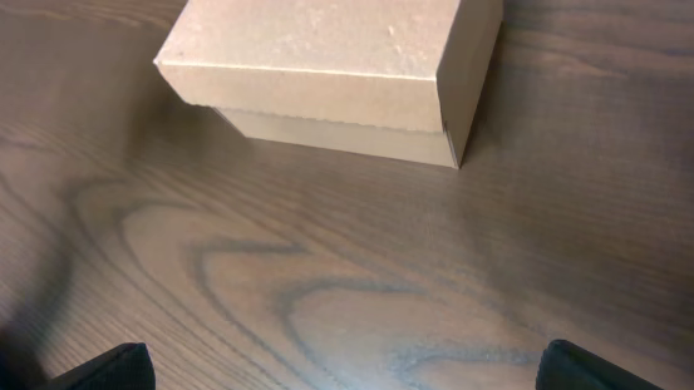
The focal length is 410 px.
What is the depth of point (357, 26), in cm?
21.8
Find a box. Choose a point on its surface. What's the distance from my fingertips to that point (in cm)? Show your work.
Where the fingertips would meet: pixel (341, 373), depth ≈ 9.5 cm
Box: pixel (350, 75), depth ≈ 21.0 cm
Ahead = object depth - fingertip depth = 21.0 - 9.5 = 11.5 cm
Right of the fingertips ≈ 0.4 cm
Down from the fingertips ≈ -11.1 cm
Straight-line distance = √(ahead² + right² + down²) = √(11.5² + 0.4² + (-11.1)²) = 16.0 cm
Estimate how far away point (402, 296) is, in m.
0.268
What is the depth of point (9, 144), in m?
0.511
